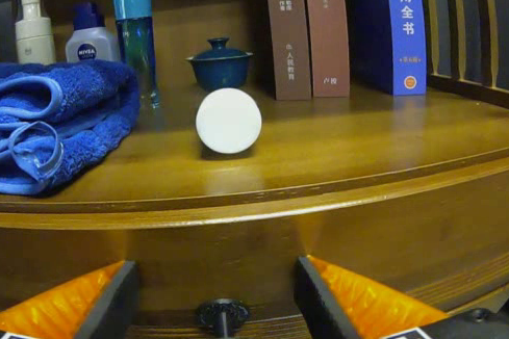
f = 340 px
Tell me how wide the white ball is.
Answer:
Approx. 3.5 cm
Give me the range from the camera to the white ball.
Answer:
Approx. 18.4 cm
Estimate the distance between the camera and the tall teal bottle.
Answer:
Approx. 31.7 cm
